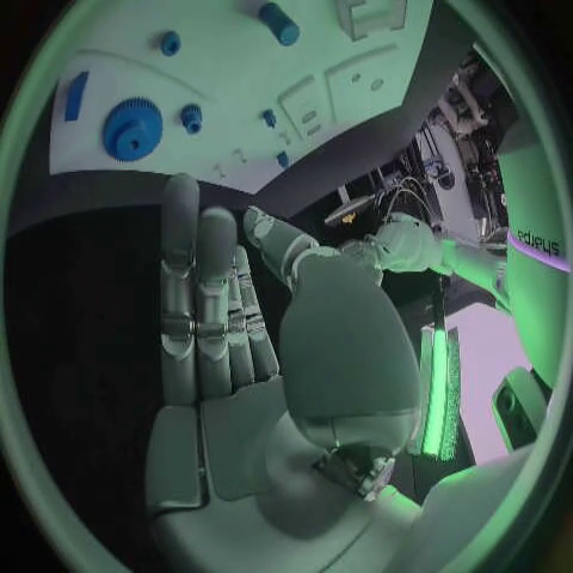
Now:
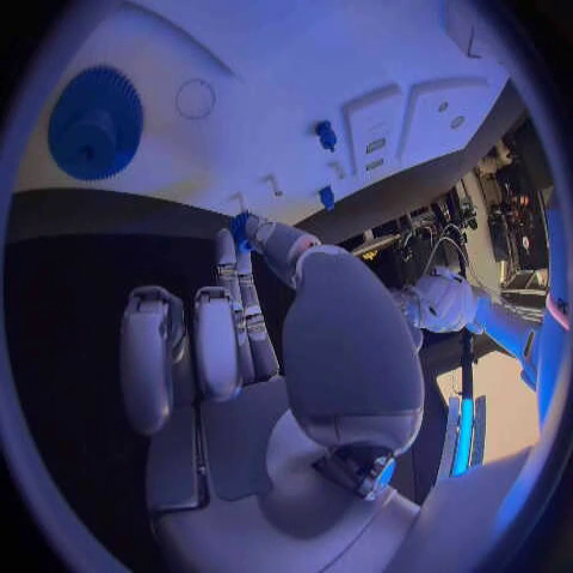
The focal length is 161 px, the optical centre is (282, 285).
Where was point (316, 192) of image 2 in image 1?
[275, 157]
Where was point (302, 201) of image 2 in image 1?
[264, 165]
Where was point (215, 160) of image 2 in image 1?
[202, 144]
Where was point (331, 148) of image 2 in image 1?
[272, 126]
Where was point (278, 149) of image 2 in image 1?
[241, 132]
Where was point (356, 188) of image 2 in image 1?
[307, 149]
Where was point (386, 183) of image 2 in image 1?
[333, 143]
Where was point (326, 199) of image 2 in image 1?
[283, 162]
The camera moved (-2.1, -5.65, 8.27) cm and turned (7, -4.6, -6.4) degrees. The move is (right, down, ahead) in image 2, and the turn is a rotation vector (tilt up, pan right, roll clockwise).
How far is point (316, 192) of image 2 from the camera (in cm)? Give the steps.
In image 1: (275, 157)
Lens distortion: too large to triangulate
Depth by eye ≈ 21.8 cm
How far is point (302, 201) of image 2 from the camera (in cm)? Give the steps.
In image 1: (264, 165)
Lens distortion: too large to triangulate
Depth by eye ≈ 23.1 cm
